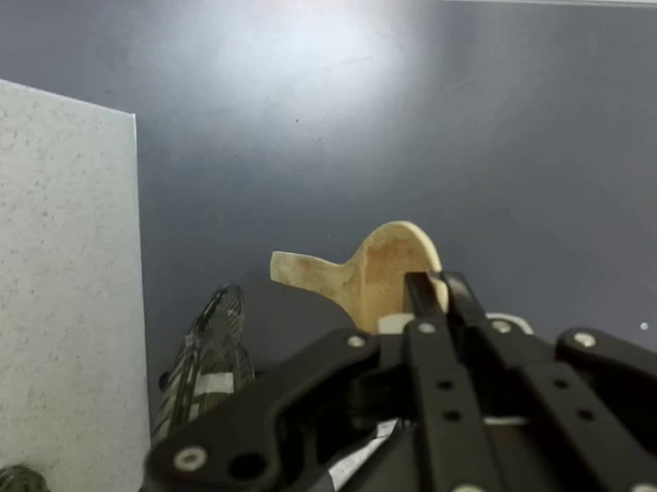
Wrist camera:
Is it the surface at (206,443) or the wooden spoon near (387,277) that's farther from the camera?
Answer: wooden spoon near (387,277)
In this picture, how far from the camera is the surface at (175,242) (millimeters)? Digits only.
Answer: 499
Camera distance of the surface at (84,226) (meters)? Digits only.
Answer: 0.371
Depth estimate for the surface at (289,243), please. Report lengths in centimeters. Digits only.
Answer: 50.4
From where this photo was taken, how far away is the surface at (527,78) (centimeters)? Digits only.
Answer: 49.0
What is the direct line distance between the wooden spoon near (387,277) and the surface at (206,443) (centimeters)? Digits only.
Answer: 12.3
